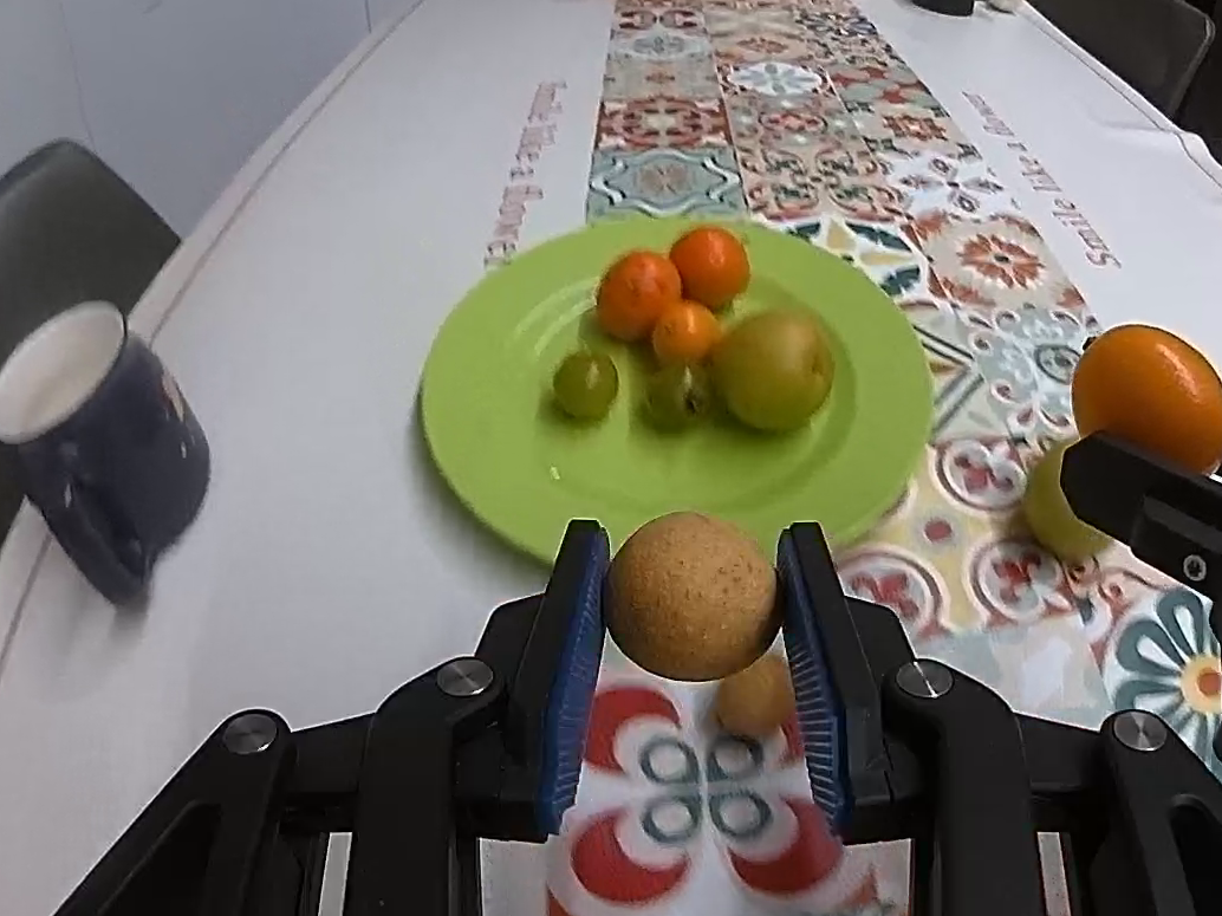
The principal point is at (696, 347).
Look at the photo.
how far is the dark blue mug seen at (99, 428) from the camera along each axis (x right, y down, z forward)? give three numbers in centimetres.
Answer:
(-22.3, 2.6, 20.6)
